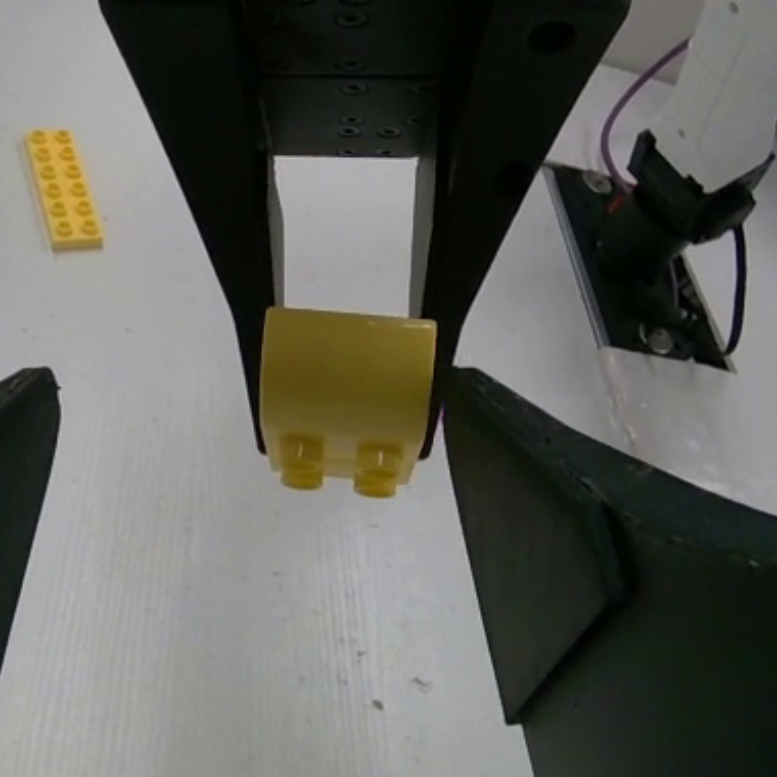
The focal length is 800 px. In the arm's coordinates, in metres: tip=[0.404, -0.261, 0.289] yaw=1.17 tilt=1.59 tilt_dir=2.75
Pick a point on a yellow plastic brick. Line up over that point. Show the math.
Yellow plastic brick: at (344, 377)
Where the gripper would land: (85, 717)
Error right in the picture ≈ 0.018 m
Error up in the picture ≈ 0.001 m
Picture right, in the arm's axes = (cos(yaw), sin(yaw)) = (cos(1.17), sin(1.17)) = (0.390, 0.921)
Picture up, in the arm's axes = (-sin(yaw), cos(yaw)) = (-0.921, 0.390)
Move = error right * picture right + error up * picture up = 0.018 * (0.390, 0.921) + 0.001 * (-0.921, 0.390) = (0.006, 0.017) m
Target = tip + move = (0.404, -0.261) + (0.006, 0.017) = (0.410, -0.244) m
Distance to move = sqrt(0.006^2 + 0.017^2) = 0.018 m
Lined up before moving (within 0.02 m)? 0.018 < 0.02, so yes
